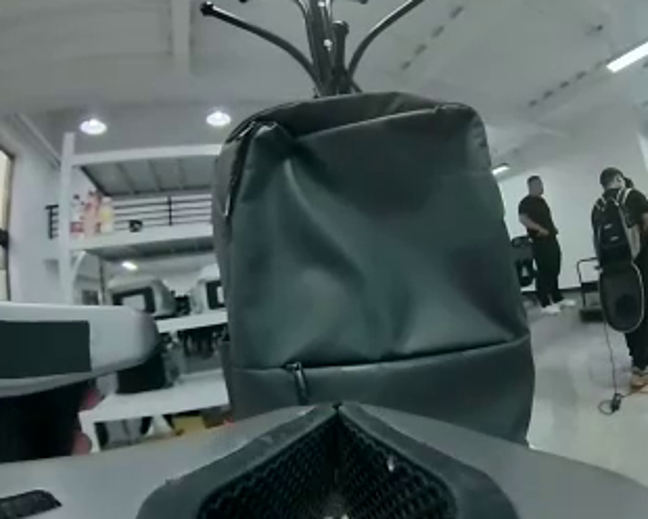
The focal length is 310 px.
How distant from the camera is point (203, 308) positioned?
1.502 metres

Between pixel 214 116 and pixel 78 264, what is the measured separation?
191.2cm

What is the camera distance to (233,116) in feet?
8.754

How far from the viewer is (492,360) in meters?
0.247

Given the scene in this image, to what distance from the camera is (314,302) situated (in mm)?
260

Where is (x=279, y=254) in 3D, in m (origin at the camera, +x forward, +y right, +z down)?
(0.273, -0.039, -0.004)

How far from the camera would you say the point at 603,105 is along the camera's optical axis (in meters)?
2.780

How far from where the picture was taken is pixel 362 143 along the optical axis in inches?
11.95

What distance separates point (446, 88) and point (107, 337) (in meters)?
3.420

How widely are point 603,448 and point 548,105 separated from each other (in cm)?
353.9

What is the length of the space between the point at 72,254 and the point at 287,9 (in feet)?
6.282

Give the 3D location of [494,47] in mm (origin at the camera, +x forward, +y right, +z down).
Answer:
(2182, 1440, -1817)

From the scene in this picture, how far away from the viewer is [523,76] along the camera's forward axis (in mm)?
2589

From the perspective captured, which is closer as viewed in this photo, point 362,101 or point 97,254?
point 362,101

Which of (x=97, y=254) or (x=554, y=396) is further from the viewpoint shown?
(x=554, y=396)

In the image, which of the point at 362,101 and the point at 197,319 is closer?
the point at 362,101

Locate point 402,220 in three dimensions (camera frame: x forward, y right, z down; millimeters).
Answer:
(287, 73, -36)

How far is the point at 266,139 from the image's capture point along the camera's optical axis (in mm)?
296

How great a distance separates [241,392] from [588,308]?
4.627 m

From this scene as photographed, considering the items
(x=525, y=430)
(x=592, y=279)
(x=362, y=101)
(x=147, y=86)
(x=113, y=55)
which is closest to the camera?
(x=525, y=430)

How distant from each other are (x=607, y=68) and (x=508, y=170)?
217.5cm

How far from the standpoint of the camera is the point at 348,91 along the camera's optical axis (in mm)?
440

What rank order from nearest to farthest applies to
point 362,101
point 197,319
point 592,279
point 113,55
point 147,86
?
point 362,101 < point 197,319 < point 113,55 < point 147,86 < point 592,279
